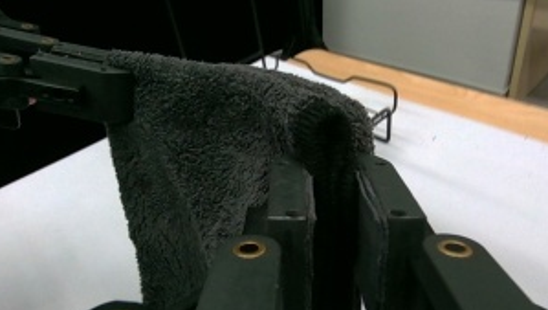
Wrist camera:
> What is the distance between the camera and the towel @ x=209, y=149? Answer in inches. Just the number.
5.9
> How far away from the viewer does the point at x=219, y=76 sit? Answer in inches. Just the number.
5.5
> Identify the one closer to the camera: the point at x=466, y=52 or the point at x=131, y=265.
point at x=131, y=265
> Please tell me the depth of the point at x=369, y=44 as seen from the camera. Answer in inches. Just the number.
69.5
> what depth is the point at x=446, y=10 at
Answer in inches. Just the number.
55.7
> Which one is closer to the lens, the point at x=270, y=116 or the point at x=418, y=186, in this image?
point at x=270, y=116
